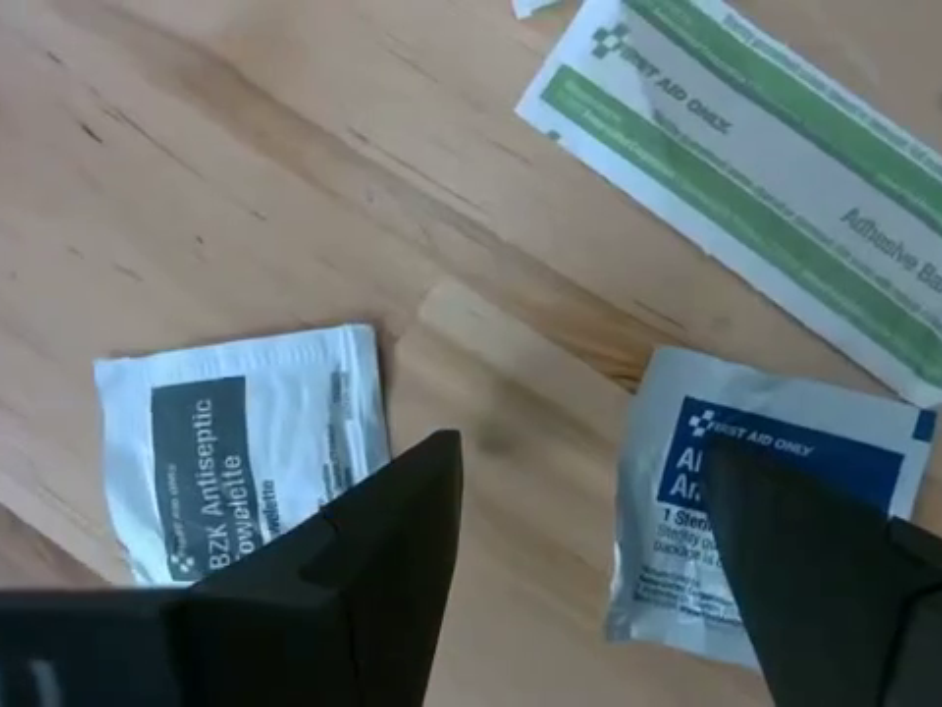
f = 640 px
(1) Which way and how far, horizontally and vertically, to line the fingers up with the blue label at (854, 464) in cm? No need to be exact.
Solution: right: 4 cm, then up: 0 cm
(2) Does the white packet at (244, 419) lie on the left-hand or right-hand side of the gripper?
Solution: left
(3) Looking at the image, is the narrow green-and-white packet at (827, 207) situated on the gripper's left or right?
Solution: right
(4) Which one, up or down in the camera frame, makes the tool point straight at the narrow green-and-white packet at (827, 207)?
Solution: up
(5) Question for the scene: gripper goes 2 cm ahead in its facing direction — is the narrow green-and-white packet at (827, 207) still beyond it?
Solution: nope
